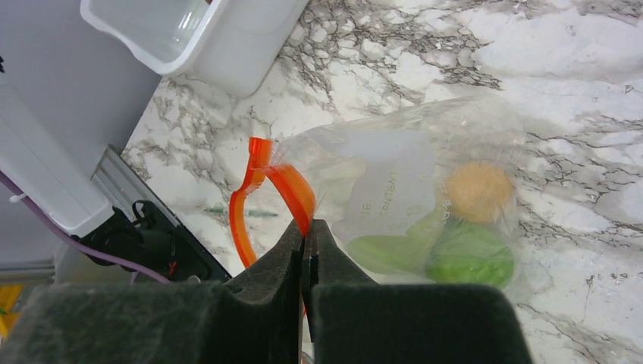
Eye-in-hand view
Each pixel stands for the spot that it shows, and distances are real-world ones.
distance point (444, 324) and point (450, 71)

39.4 centimetres.

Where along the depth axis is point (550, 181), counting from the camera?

31.2 centimetres.

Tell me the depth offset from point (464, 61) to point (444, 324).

-33.8 centimetres.

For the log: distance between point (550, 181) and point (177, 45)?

63.0 centimetres.

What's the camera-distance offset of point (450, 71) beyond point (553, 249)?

7.3 centimetres.

